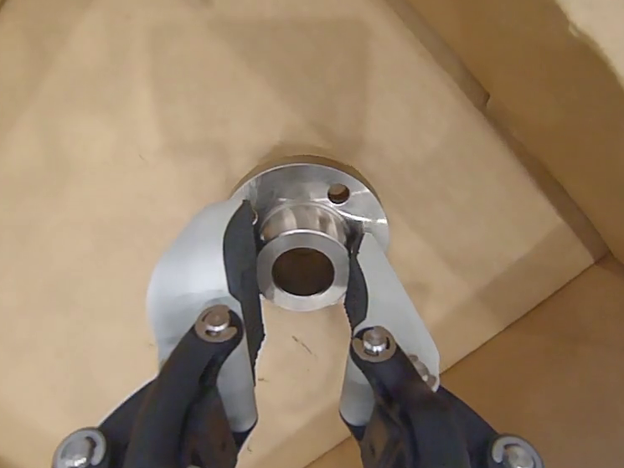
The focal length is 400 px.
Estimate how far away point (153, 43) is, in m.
0.120
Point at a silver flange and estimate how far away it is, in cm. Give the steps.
Pixel: (312, 209)
Endpoints: (298, 161), (336, 302)
Size in the image = sqrt((336 - 298)^2 + (302 - 161)^2) = 146 px
Physical size: about 4.5 cm
Distance from the camera = focal length * physical size / size in the image = 400 * 4.5 / 146 = 12.3 cm
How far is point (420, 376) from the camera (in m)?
0.084
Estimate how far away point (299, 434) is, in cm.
17.8
